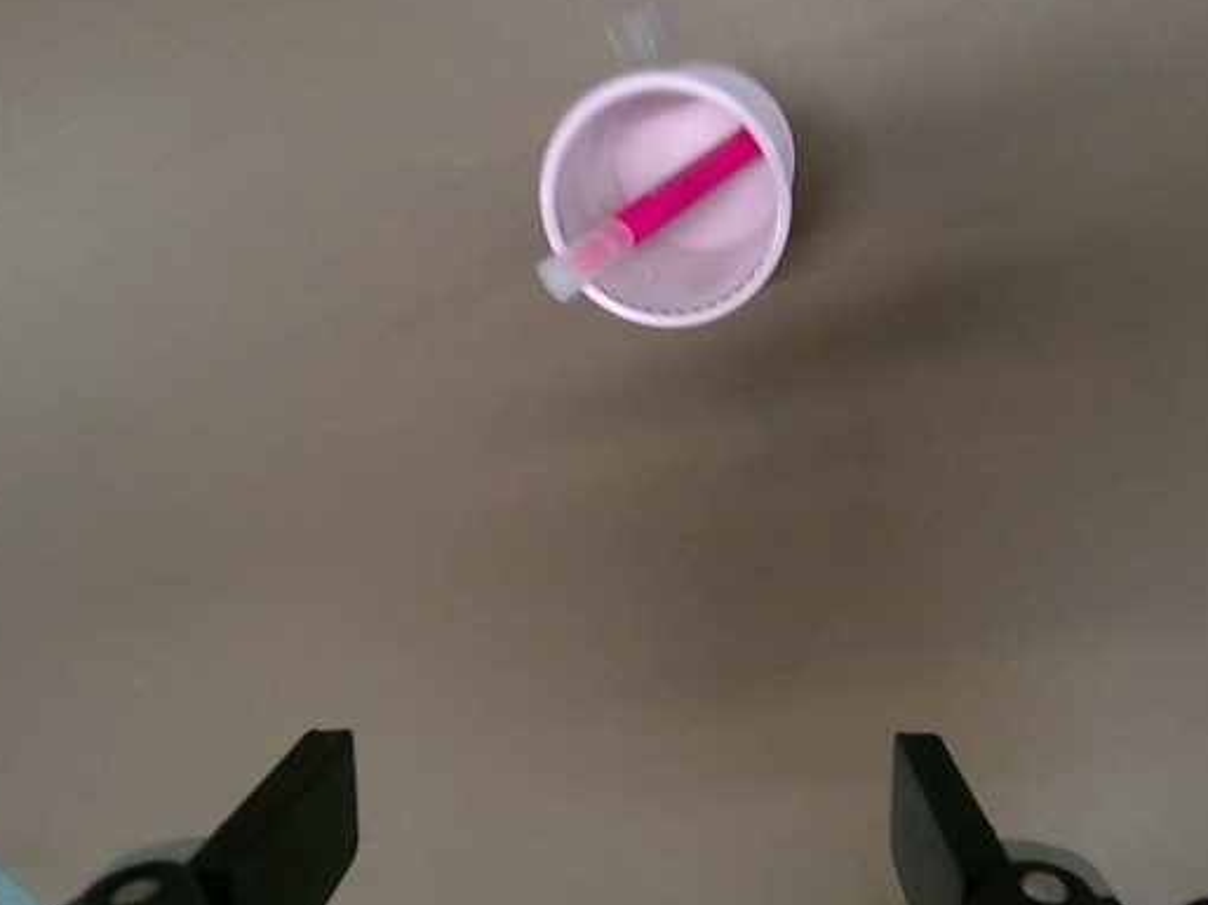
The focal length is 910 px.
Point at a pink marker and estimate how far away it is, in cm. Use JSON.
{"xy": [640, 219], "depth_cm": 33.9}
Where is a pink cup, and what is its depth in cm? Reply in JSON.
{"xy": [645, 125], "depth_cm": 39.2}
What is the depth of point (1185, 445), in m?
0.422
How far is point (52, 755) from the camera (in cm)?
64.2
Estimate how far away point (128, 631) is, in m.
0.577
